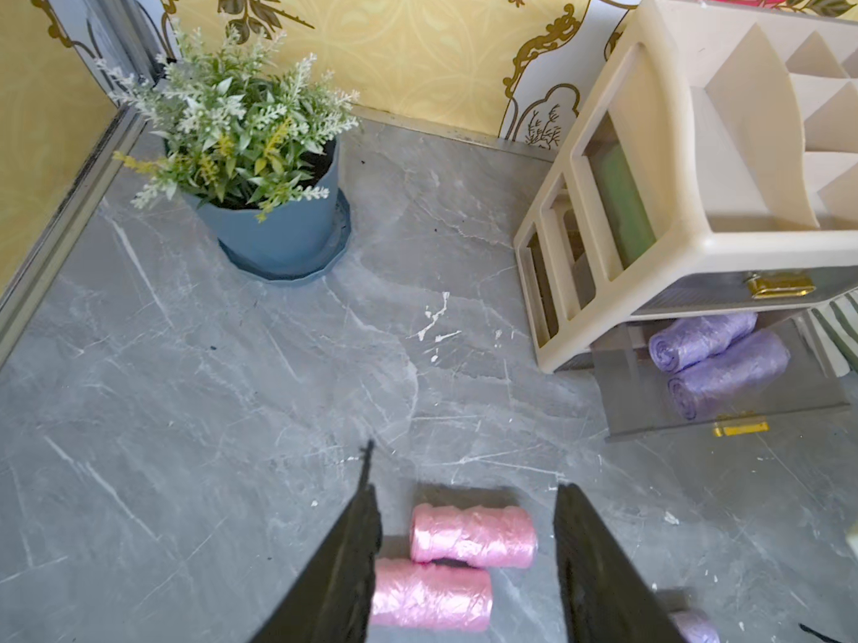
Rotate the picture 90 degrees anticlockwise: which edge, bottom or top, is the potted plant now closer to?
bottom

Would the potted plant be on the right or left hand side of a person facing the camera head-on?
right

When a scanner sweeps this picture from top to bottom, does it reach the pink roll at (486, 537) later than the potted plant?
yes

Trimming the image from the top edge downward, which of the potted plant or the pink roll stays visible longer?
the pink roll

